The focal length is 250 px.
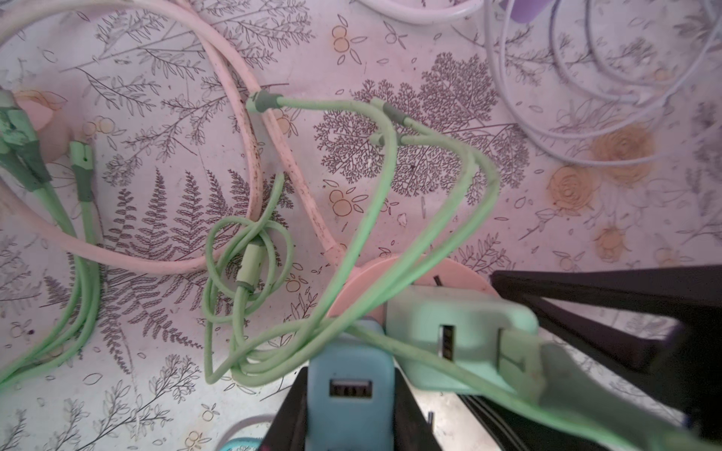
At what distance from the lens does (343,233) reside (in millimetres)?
150

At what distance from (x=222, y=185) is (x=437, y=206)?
12.8 centimetres

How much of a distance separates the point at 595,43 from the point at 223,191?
0.811ft

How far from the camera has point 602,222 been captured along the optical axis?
15.4 centimetres

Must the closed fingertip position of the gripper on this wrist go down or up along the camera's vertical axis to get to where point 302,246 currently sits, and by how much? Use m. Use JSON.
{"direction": "up", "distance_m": 0.044}

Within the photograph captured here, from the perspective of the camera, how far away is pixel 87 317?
0.472ft

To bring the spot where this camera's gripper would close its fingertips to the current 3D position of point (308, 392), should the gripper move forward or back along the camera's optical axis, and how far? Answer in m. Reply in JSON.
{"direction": "back", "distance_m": 0.017}

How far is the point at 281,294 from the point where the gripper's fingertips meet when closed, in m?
0.07

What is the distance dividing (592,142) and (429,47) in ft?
0.38

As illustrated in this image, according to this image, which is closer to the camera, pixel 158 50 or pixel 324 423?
pixel 324 423

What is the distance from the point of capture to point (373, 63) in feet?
0.51

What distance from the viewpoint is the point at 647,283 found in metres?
0.08

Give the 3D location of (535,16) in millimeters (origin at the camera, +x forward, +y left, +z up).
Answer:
(158, -115, 128)

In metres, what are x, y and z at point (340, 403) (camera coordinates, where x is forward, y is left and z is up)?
(0.076, 0.003, -0.047)

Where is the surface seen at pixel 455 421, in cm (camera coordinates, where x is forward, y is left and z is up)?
(14.5, -6.0, -10.0)

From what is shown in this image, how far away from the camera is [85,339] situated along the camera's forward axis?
14.4cm

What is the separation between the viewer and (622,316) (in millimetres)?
151

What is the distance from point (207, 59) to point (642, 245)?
0.936 ft

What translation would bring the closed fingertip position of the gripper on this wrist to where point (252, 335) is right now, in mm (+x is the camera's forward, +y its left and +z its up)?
(52, 57, -3)

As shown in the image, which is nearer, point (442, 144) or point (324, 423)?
point (324, 423)

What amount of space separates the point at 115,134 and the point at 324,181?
0.13 m

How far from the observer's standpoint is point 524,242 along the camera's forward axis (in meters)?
0.15

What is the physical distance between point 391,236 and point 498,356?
0.265 ft

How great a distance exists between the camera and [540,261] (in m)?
0.15
